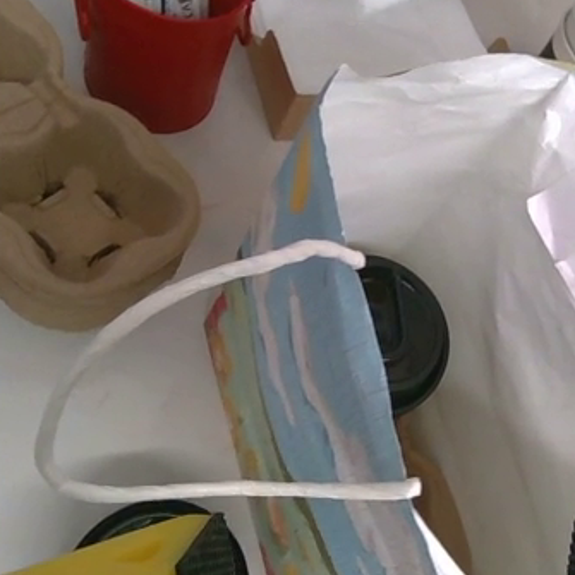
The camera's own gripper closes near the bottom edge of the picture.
Test item: indicate whether the brown cardboard carrier insert @ (74, 206) is located left or right of the gripper. Answer: Left
How far are you from the paper bag @ (417, 169)? Measure from the fingertips. Report lengths in m. Answer: 0.245 m
The lid @ (407, 314) is how far from the camera (m)? Answer: 0.351 m
how far ahead of the gripper tips is the brown cardboard carrier insert @ (74, 206) along its axis
Report lengths in m. Answer: 0.292 m
Could you work out how far sideways the hand must move to line up with the lid @ (407, 314) (m)? Answer: Right by 0.007 m
